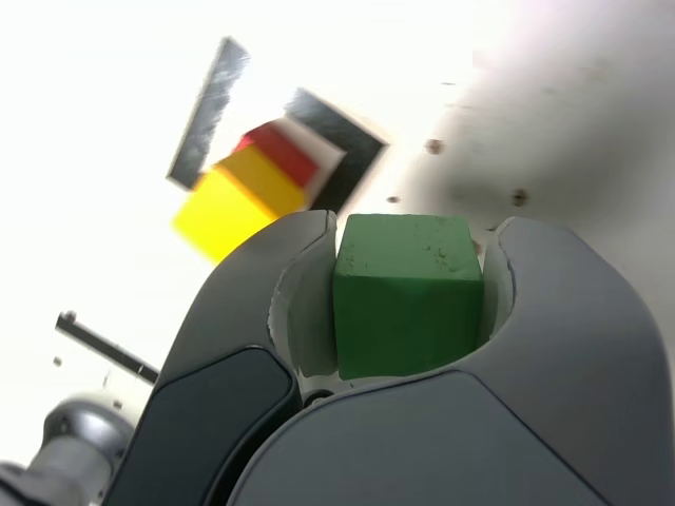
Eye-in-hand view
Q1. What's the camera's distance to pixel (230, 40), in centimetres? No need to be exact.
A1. Around 22 cm.

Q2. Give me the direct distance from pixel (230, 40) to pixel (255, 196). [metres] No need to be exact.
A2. It's about 0.11 m.

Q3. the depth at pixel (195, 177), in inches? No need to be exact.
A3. Estimated at 10 in.

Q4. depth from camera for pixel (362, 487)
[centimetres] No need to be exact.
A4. Somewhere near 5 cm.

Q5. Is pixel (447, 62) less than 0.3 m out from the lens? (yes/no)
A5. Yes.

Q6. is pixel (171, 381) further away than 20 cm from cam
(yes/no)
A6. No.

